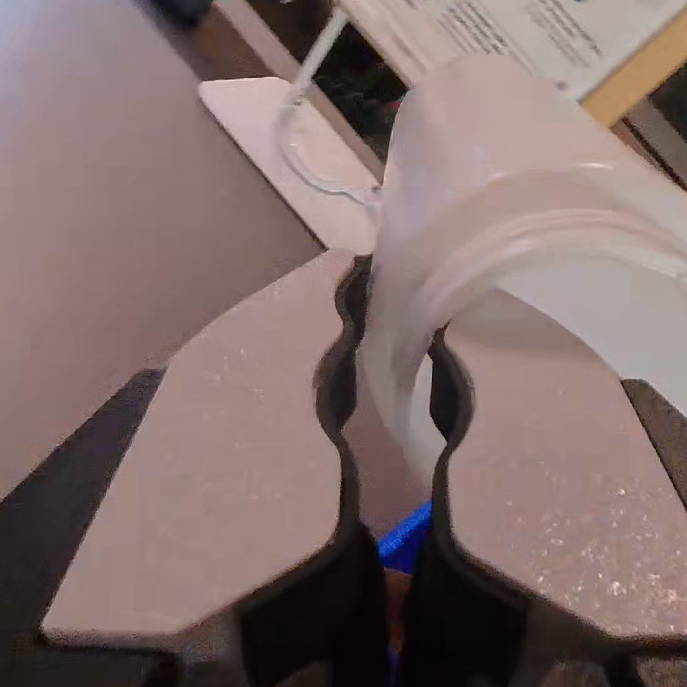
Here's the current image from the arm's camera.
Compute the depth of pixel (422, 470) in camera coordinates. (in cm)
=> 13.1
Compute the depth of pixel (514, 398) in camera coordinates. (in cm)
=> 9.1
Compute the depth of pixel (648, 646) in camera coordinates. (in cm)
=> 6.3
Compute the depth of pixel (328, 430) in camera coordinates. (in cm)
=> 9.5
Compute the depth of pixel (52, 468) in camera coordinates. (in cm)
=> 8.5
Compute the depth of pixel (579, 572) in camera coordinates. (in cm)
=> 7.0
